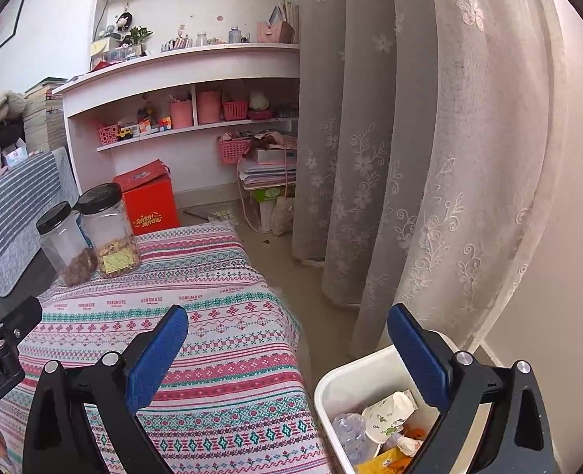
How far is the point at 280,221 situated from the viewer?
968mm

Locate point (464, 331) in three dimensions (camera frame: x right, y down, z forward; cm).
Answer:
(25.9, 13.9, 27.9)

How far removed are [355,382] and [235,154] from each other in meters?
1.00

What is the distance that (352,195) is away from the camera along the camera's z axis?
19.46 inches

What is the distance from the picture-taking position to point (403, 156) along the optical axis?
27.7cm

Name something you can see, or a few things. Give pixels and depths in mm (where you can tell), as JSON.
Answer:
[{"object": "curtain", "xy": [408, 158], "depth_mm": 271}, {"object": "yellow wrapper", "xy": [380, 471]}, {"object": "crushed paper cup", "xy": [388, 415], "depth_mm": 301}, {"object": "clear plastic bottle", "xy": [348, 429]}, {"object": "white trash bin", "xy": [340, 381], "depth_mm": 272}]

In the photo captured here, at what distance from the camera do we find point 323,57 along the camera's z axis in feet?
1.62

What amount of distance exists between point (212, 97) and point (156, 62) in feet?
1.17

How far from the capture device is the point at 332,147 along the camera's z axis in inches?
24.26

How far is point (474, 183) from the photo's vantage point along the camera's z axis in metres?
0.20

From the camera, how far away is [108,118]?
2.600ft

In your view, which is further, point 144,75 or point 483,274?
point 144,75

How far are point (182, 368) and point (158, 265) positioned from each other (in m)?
0.24

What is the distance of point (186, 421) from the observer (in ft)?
0.66

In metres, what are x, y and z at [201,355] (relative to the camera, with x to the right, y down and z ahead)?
(-0.119, 0.156, 0.281)

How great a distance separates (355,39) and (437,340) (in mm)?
486

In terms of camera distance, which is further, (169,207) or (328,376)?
(169,207)

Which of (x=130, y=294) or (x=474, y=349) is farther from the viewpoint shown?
(x=130, y=294)
